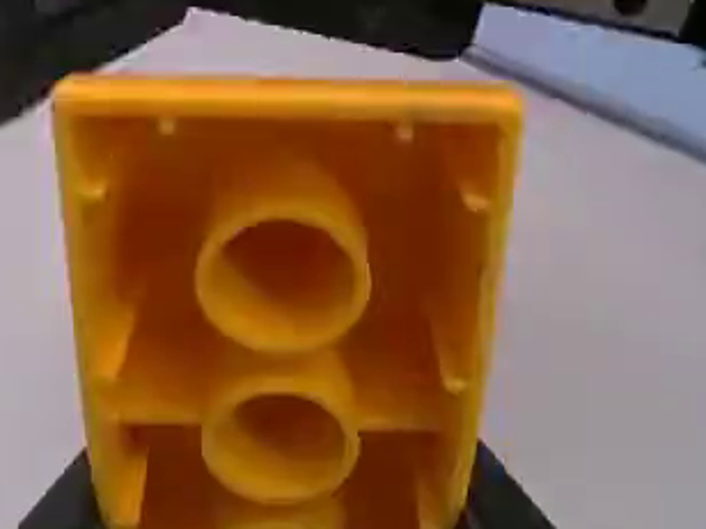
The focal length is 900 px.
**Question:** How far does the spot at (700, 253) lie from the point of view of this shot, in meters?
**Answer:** 0.479

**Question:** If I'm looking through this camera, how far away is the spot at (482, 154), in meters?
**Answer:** 0.069

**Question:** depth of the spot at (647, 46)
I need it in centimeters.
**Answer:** 59.9

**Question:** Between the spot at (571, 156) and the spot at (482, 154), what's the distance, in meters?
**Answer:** 0.464

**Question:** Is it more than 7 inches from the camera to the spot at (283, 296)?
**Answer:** no

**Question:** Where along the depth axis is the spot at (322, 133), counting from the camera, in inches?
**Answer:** 2.8

